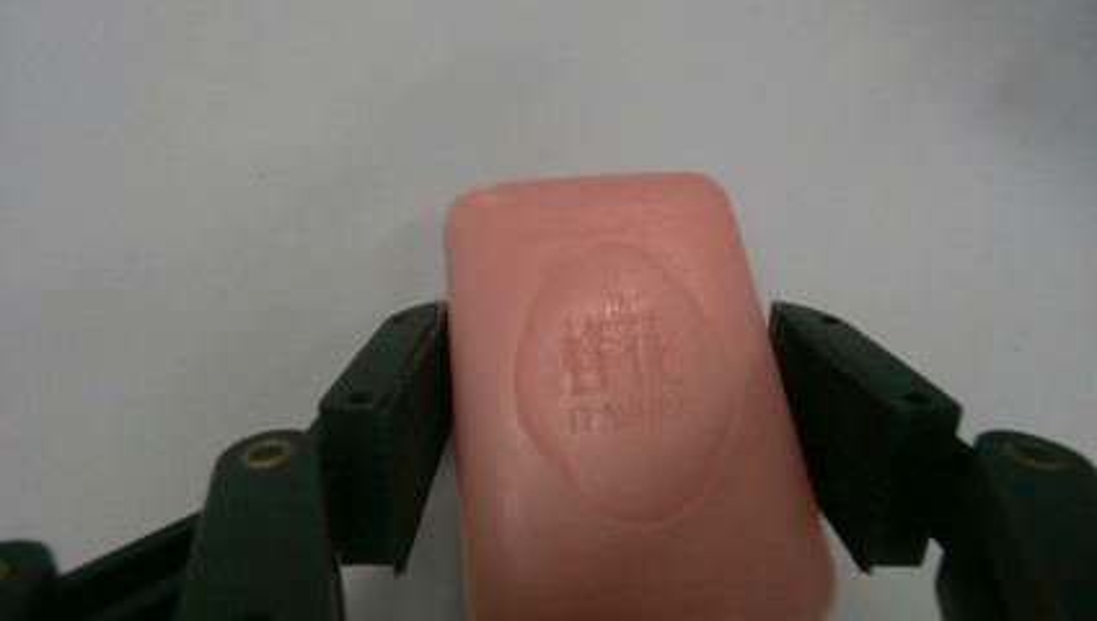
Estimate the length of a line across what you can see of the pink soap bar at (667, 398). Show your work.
Physical span ~ 4.7 cm
Endpoints: (457, 410), (782, 393)
Apparent span = sqrt((782 - 457)**2 + (410 - 393)**2) = 325 px
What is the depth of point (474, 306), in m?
0.083
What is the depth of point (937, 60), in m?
0.152
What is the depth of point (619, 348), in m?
0.079
